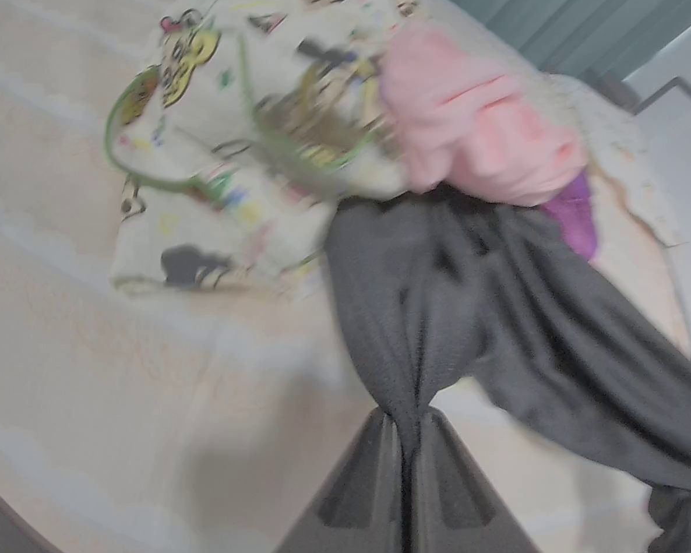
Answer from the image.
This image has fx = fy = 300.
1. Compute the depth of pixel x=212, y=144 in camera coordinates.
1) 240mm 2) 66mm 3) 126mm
3
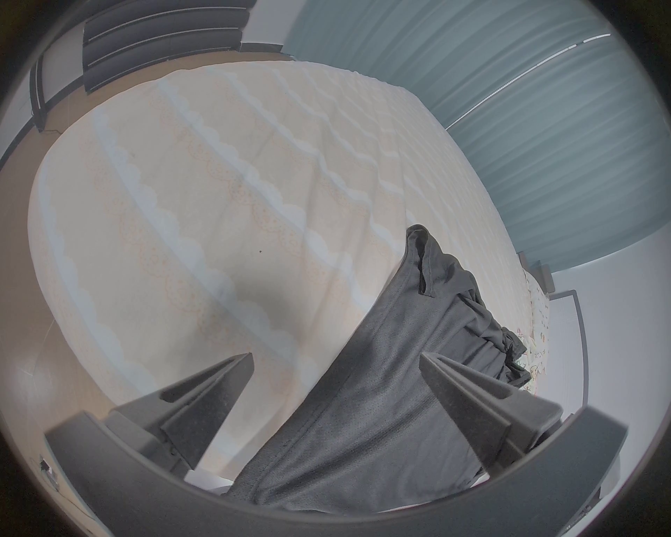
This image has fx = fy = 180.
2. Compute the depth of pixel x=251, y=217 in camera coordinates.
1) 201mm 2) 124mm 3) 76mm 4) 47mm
2
